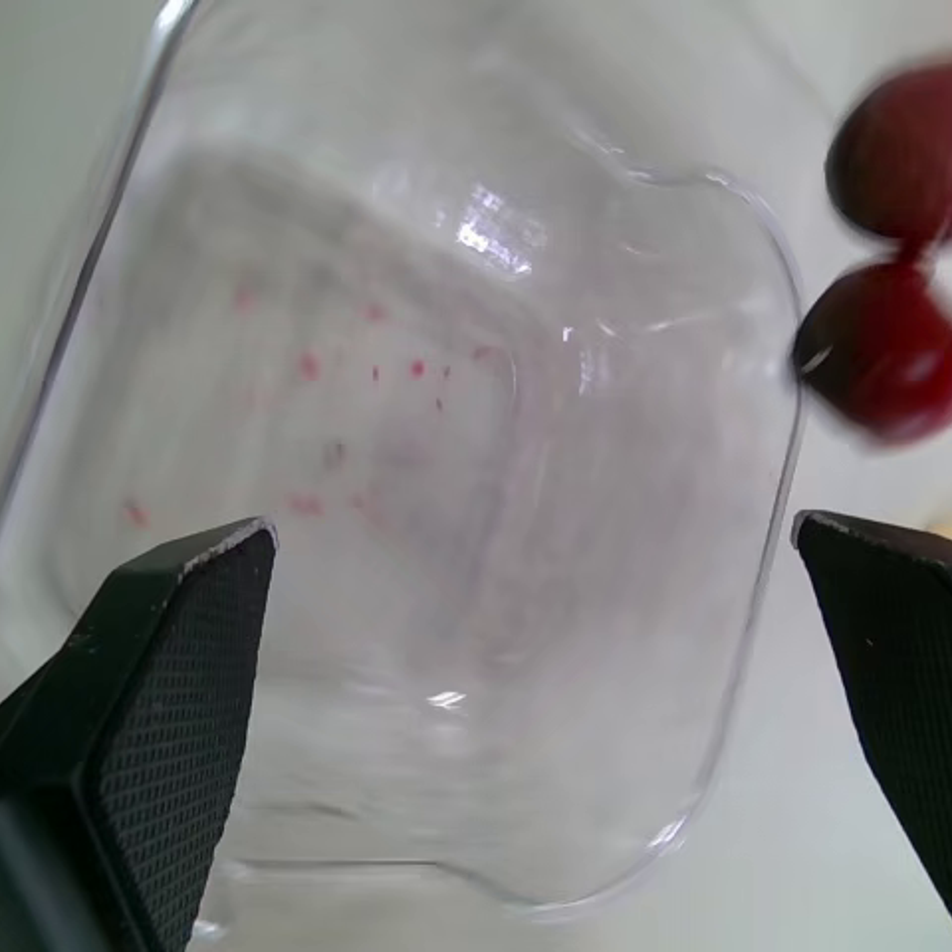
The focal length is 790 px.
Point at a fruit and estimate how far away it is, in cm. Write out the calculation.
Location: (885, 356)
Opposite edges: (829, 290), (951, 424)
Span in the image = sqrt((951 - 829)^2 + (424 - 290)^2) = 181 px
Physical span ≈ 2.7 cm
Distance from the camera = focal length * physical span / span in the image = 790 * 2.7 / 181 = 11.8 cm
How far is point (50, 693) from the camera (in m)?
0.061
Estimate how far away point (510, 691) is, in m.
0.222
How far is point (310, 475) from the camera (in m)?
0.188
